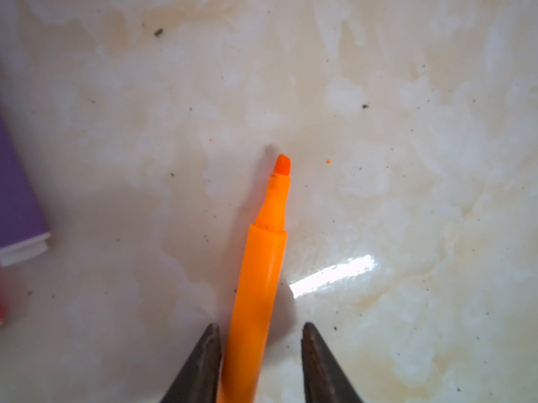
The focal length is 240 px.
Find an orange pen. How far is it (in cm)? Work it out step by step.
Location: (267, 236)
Endpoints: (239, 281), (276, 288)
Span in pixels = √((276 − 239)² + (288 − 281)²) = 38 px
True span ≈ 1.4 cm
Depth = focal length × true span ÷ span in pixels = 240 × 1.4 ÷ 38 = 8.8 cm
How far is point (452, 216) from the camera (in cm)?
11.4
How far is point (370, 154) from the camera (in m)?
0.102
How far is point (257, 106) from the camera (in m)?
0.091
